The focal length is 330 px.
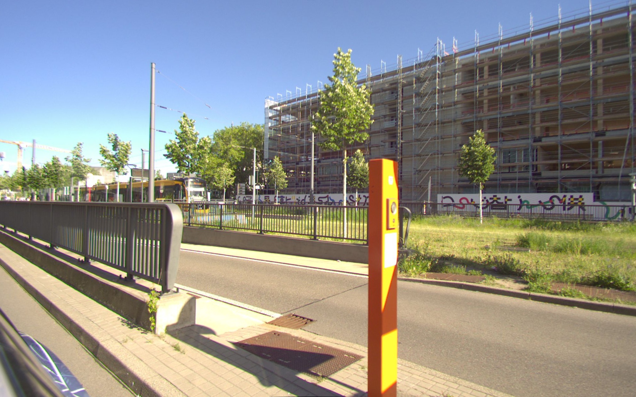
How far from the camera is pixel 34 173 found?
43789 mm

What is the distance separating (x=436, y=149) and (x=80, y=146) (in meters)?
40.8

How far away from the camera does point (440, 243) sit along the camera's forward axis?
474 inches

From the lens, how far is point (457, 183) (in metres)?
42.7

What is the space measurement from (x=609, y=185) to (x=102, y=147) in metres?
45.3

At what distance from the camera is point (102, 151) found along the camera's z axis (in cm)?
2321

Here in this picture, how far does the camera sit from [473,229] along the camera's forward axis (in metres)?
18.4

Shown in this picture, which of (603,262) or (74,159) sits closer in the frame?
(603,262)

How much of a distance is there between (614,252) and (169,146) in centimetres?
1767

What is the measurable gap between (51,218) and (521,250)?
40.6 ft

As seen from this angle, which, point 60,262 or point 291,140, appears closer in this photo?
point 60,262

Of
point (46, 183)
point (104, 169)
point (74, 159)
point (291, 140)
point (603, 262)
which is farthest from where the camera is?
point (291, 140)

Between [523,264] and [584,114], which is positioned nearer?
[523,264]

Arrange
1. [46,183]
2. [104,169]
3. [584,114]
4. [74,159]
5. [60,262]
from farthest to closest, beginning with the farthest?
1. [46,183]
2. [584,114]
3. [74,159]
4. [104,169]
5. [60,262]

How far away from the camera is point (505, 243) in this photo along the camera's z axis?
38.3 ft

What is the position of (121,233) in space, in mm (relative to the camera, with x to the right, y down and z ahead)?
(-2537, 458, 4367)

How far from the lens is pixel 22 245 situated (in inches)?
318

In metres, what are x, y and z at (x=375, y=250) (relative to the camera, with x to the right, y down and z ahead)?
(1.55, 1.29, 8.17)

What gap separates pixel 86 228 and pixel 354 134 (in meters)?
7.55

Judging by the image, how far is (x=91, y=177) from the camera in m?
33.0

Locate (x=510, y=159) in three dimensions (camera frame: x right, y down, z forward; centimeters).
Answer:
(2221, -416, 3707)

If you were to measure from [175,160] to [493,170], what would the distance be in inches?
783

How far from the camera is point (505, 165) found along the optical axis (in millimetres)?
37637
